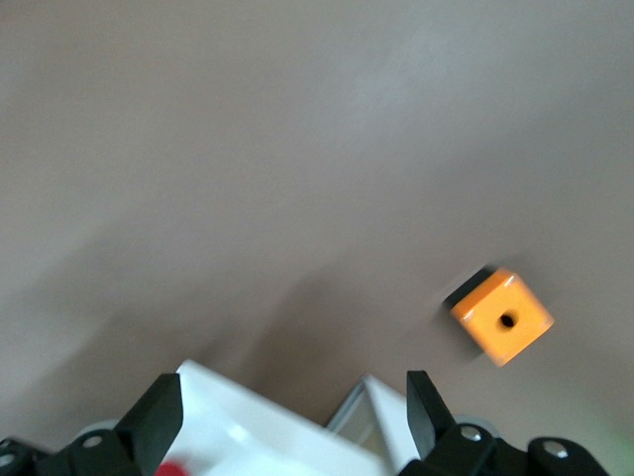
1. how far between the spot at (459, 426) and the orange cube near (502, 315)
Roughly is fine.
37 cm
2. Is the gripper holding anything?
No, nothing appears to be held between the gripper's fingers.
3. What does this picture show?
It shows a robot gripper's view of a plain greyish surface with an orange and black block on it and part of a white container-like object at the bottom edge.
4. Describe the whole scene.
A plain greyish surface fills most of the view, with soft shadows across it. An orange block with a dark hole in one face and a black side sits on the right. At the bottom are two black gripper fingers and a white, open container-like object with something red partly visible near its lower left.
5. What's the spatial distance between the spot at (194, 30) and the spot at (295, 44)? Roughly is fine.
12 cm
